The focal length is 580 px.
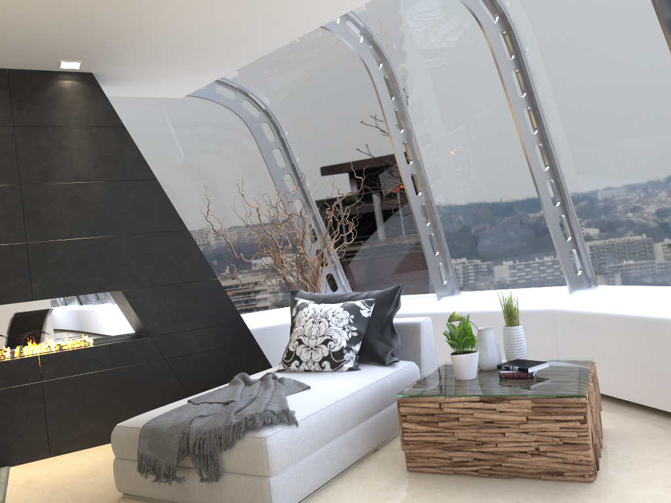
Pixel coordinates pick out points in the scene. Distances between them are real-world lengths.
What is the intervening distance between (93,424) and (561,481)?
3.36 m

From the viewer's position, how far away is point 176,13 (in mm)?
3753

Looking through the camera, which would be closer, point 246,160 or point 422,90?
point 422,90

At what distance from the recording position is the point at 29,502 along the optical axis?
11.1 feet

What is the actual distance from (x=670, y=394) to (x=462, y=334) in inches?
51.8

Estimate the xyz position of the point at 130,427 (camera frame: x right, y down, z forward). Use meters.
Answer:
(-1.14, 0.98, 3.23)

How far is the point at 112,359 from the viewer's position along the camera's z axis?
4520 millimetres

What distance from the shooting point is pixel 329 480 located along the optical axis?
3.12 meters

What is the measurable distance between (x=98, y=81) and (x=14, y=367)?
236 cm

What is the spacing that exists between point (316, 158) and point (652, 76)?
3385mm

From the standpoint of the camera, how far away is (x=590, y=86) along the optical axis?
3.96 metres

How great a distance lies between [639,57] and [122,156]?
3.75m

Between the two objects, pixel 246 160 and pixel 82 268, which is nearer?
pixel 82 268

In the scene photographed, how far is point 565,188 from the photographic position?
15.1 ft

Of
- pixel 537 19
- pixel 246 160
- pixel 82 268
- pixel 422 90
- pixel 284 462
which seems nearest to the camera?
pixel 284 462

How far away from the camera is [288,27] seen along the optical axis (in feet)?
13.7

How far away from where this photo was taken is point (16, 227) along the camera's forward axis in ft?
14.0

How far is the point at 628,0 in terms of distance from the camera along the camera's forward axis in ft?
11.3

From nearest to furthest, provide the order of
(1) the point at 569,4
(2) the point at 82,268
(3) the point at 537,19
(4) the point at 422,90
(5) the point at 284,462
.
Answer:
(5) the point at 284,462 < (1) the point at 569,4 < (3) the point at 537,19 < (2) the point at 82,268 < (4) the point at 422,90

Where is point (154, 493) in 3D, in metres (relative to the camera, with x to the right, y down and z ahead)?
(-0.97, 1.30, 3.11)

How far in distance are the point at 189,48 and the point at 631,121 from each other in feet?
10.3

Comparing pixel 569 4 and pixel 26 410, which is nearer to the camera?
pixel 569 4

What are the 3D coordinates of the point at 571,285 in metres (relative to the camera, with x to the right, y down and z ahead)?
(1.87, 0.27, 4.61)
